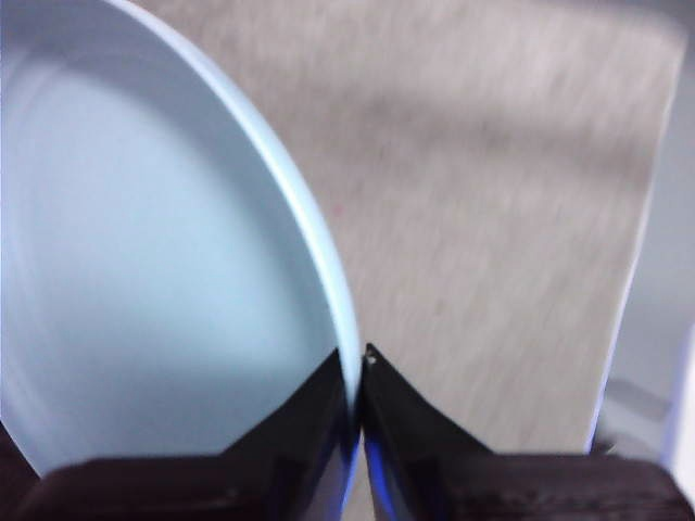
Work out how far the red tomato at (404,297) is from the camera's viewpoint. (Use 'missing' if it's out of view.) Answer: missing
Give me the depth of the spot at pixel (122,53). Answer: about 13.4 cm
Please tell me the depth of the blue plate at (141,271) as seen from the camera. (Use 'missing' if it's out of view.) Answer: about 16.3 cm
